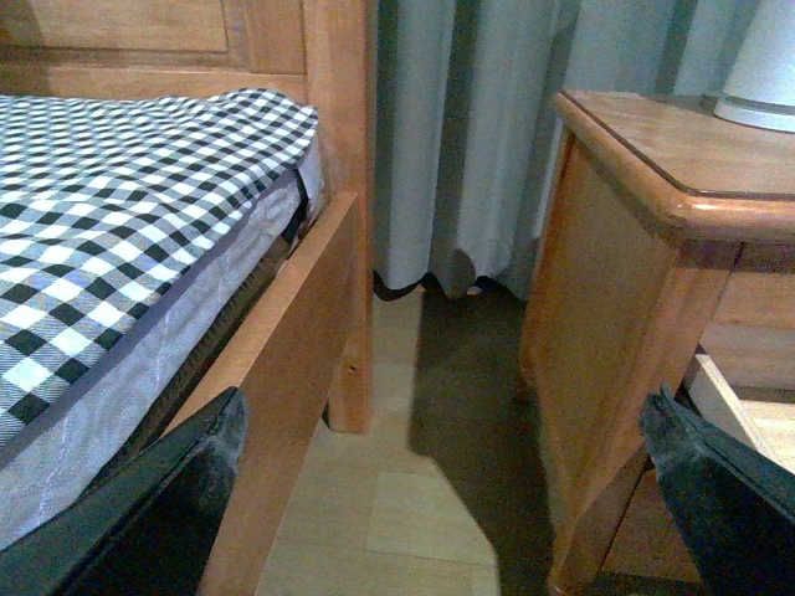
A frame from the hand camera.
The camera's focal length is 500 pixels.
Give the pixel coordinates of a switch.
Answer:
switch not found
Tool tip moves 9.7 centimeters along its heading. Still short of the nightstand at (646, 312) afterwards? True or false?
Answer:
true
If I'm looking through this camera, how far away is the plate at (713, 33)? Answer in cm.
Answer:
not in frame
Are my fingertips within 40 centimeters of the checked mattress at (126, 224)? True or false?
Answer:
true
